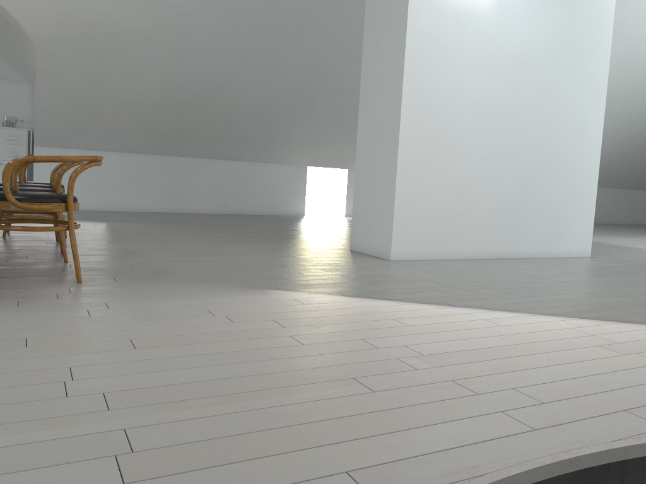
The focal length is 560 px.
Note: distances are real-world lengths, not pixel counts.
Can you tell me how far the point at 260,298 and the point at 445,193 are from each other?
2623 millimetres

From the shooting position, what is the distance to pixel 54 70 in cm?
695

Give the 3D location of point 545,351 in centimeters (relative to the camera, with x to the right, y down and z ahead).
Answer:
(94, 53, 236)

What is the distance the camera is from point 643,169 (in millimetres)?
13564

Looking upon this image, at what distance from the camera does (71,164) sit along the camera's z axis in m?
3.79

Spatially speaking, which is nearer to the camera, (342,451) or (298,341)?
(342,451)

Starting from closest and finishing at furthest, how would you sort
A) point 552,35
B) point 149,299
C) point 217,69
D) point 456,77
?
point 149,299
point 456,77
point 552,35
point 217,69

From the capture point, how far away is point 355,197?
5441 mm

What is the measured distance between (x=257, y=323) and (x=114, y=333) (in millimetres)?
612

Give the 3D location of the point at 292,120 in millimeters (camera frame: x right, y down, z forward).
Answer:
(-484, -1667, 8854)

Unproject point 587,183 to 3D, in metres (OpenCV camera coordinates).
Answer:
(2.84, -0.45, 6.01)

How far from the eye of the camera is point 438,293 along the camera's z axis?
3509 millimetres

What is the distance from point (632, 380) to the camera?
2049 millimetres

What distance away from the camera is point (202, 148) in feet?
29.4

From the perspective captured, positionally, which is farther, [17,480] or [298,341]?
[298,341]

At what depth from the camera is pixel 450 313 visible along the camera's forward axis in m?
2.96

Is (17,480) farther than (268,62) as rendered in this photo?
No

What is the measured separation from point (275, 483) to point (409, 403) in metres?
0.61

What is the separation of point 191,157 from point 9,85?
2853mm

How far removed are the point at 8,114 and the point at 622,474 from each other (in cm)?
921

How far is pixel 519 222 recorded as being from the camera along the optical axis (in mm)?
5587

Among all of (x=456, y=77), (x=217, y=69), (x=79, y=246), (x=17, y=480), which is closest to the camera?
(x=17, y=480)

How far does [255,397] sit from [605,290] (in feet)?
10.6
